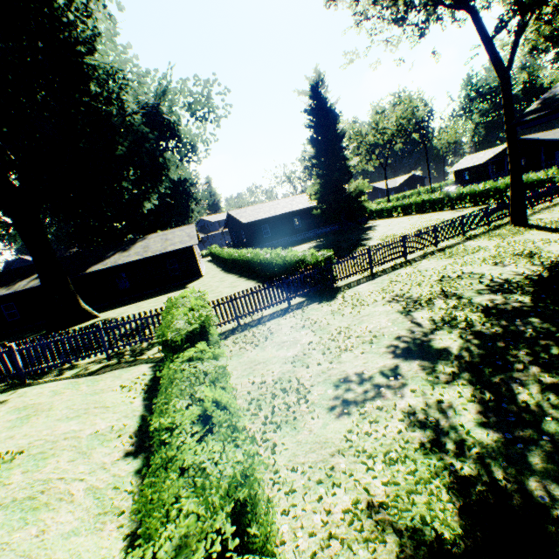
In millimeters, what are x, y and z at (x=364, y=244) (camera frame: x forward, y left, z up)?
(23969, -7303, 2959)

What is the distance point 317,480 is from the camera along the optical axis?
4.23 m

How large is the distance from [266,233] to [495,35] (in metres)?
37.1

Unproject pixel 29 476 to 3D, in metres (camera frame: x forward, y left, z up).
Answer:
(4.55, 4.07, -3.21)

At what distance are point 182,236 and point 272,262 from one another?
16084 millimetres

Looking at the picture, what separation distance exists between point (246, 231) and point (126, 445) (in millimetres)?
34086

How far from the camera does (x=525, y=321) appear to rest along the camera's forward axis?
275 inches

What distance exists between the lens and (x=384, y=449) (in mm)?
4523

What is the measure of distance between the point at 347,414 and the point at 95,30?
21.5 meters

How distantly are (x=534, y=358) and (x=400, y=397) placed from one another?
2.81m

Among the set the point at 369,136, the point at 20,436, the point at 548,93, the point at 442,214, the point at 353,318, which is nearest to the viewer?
the point at 548,93

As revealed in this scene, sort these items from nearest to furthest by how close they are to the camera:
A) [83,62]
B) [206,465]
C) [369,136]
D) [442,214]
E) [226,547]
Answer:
[226,547]
[206,465]
[83,62]
[442,214]
[369,136]

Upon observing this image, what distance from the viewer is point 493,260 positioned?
38.6 feet

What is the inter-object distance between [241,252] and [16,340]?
1891 cm

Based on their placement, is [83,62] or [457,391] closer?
[457,391]

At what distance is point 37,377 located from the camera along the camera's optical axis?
33.6 ft

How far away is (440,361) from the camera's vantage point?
6.33 metres

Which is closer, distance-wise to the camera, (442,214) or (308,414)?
(308,414)

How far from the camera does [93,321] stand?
21.1m

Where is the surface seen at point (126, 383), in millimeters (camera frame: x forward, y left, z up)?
(8289, 4546, -3095)

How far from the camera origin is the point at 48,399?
24.6 ft

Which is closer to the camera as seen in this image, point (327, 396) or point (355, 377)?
point (327, 396)

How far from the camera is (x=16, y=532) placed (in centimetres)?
366
